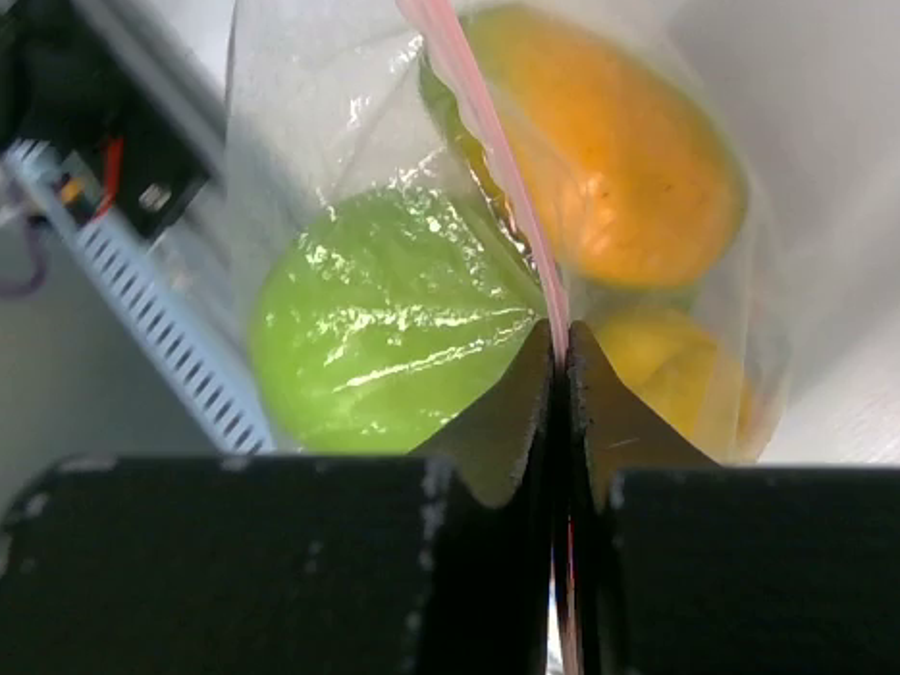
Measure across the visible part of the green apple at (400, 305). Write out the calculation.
Actual size ≈ 8.6 cm
Edge pixels: (269, 414), (495, 227)
Apparent size = √((495 − 269)² + (414 − 227)²) = 293 px
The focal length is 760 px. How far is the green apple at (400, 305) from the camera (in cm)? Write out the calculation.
Distance from the camera = focal length × actual size ÷ apparent size = 760 × 8.6 ÷ 293 = 22.3 cm
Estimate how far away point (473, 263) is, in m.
0.20
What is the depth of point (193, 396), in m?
0.48
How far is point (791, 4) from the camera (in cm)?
35.9
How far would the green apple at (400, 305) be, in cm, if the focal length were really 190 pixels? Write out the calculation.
Distance from the camera = focal length × actual size ÷ apparent size = 190 × 8.6 ÷ 293 = 5.6 cm
